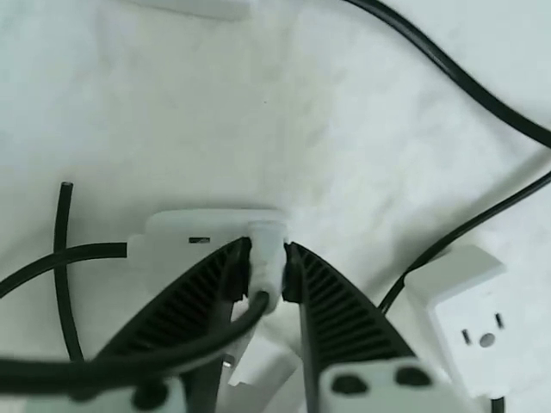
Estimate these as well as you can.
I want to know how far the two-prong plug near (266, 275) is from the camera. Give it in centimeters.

11.9

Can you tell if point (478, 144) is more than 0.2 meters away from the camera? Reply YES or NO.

NO

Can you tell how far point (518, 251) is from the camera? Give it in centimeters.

13.9

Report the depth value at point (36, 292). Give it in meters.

0.135

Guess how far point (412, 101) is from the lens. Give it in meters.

0.129

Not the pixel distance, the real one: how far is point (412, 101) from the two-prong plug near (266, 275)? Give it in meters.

0.074

